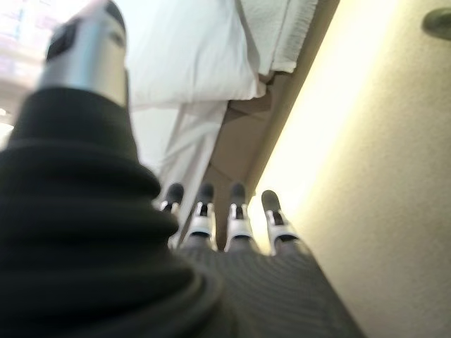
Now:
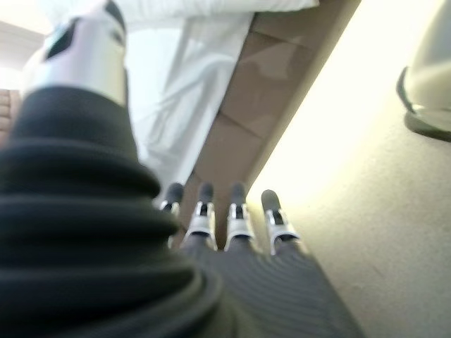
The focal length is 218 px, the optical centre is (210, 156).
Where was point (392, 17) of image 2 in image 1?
[334, 91]
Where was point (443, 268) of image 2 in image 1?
[401, 297]
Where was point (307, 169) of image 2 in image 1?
[286, 209]
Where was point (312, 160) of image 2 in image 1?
[289, 201]
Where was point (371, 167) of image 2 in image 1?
[334, 207]
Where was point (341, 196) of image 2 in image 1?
[314, 233]
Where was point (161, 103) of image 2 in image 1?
[163, 161]
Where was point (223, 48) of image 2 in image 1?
[209, 120]
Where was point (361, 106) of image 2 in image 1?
[320, 157]
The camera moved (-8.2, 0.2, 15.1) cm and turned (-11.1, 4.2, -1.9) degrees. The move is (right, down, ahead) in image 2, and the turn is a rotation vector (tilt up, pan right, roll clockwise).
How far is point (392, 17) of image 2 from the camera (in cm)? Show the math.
In image 1: (334, 91)
Lens distortion: too large to triangulate
Estimated depth ≈ 53.5 cm
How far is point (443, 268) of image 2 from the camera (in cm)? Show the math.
In image 1: (401, 297)
Lens distortion: too large to triangulate
Estimated depth ≈ 45.5 cm
